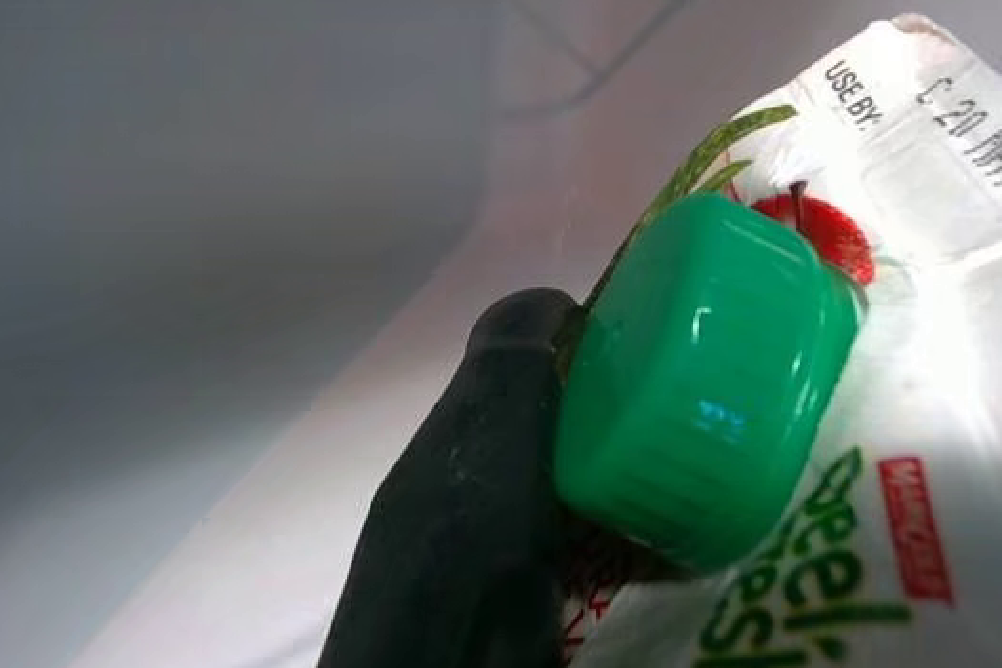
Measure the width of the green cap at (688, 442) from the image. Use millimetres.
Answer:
22 mm wide.
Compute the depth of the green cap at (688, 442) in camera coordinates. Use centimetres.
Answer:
Maybe 6.1 cm.
